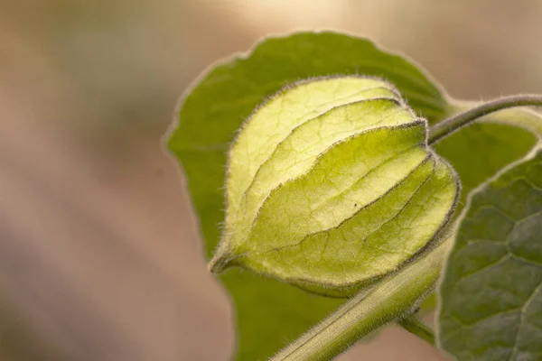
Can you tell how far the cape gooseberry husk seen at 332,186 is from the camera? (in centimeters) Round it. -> about 14 centimeters
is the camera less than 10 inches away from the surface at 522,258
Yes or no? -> yes
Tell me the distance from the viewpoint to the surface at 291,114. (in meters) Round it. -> about 0.15 meters
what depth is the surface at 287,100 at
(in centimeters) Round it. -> about 15 centimeters
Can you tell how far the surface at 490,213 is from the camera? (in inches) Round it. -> about 5 inches
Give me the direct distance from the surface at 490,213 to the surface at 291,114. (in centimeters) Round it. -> about 4 centimeters
